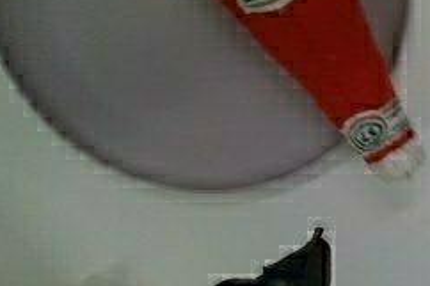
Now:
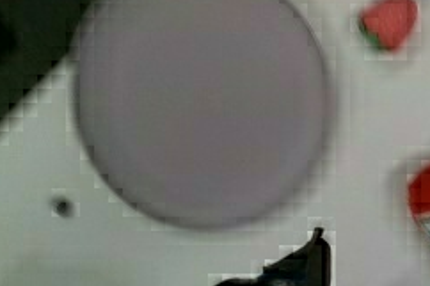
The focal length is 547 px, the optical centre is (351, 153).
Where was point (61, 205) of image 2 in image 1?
out of view
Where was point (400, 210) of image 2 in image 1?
hidden
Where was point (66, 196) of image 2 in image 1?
out of view
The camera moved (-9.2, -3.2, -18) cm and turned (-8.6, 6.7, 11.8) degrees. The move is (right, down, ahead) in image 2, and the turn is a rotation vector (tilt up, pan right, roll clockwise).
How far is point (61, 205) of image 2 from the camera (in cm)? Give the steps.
In image 1: out of view, so can't triangulate
Estimated depth ≈ 47.4 cm
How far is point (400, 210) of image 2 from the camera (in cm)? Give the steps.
In image 1: hidden, so can't triangulate
Estimated depth ≈ 50.6 cm
